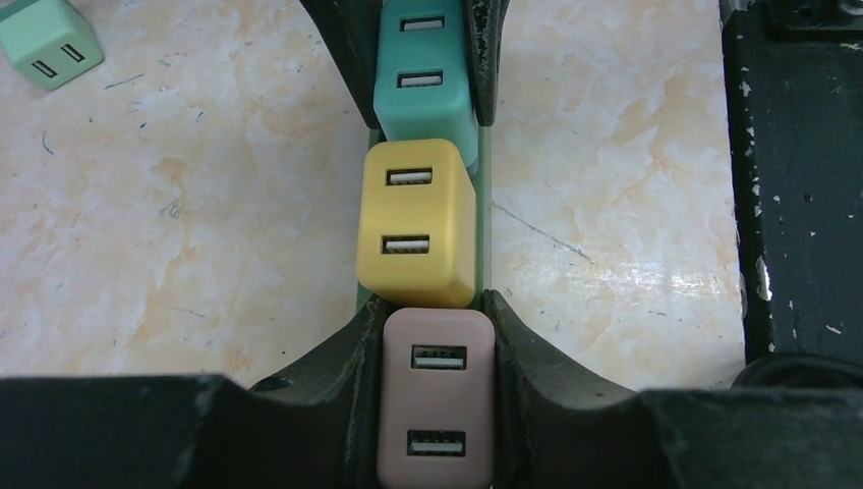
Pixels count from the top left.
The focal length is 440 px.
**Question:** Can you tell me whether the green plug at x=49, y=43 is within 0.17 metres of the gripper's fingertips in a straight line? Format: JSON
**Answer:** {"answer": false}

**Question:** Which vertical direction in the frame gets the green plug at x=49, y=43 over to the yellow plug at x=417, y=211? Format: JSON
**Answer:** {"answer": "down"}

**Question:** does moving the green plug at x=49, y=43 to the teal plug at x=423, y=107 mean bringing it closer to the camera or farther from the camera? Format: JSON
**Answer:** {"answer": "closer"}

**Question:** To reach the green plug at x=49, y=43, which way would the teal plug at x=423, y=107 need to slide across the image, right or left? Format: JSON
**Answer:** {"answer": "left"}

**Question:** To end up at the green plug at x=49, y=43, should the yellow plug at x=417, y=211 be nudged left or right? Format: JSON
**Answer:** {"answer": "left"}

